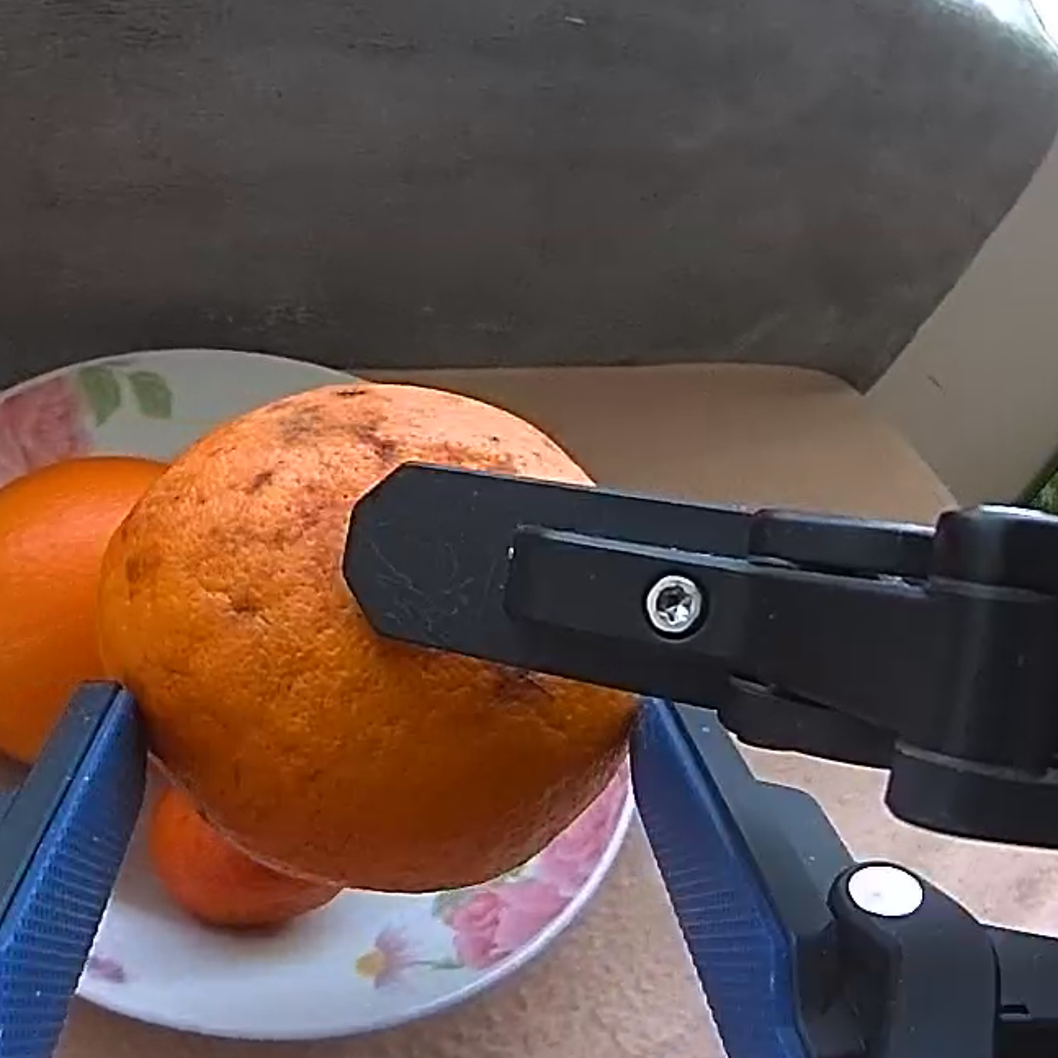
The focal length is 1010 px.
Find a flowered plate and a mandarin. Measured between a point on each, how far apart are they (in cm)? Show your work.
Flowered plate: at (368, 962), depth: about 17.2 cm
Mandarin: at (349, 754), depth: about 10.6 cm
Gap across the image: about 6.5 cm
Depth gap = 17.2 - 10.6 = 6.6 cm
Straight-line distance = sqrt(gap across the image^2 + depth gap^2) = sqrt(6.5^2 + 6.6^2) = 9.3 cm
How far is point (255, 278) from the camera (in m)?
0.265
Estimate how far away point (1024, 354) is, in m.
0.515
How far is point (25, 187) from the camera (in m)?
0.209
